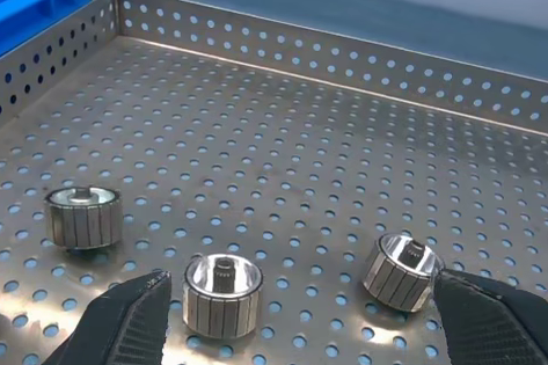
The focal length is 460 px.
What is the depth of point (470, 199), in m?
0.331
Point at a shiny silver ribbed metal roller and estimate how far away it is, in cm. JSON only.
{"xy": [224, 283], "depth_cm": 20.9}
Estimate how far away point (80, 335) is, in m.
0.072
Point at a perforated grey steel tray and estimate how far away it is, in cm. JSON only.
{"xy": [270, 141], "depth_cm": 35.0}
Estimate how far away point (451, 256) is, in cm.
28.6
